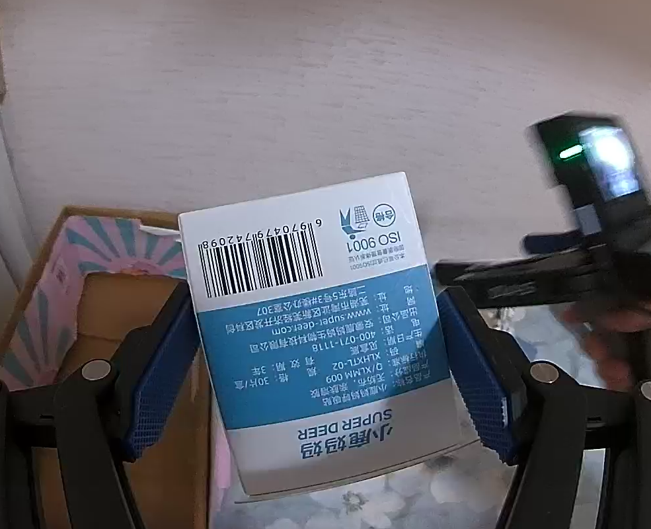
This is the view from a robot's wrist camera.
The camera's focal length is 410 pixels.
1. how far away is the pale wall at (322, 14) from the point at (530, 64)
0.187 m
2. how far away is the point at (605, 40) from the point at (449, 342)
0.357 m
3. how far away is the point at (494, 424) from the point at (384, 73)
0.287 m
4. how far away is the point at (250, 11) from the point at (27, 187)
0.291 m
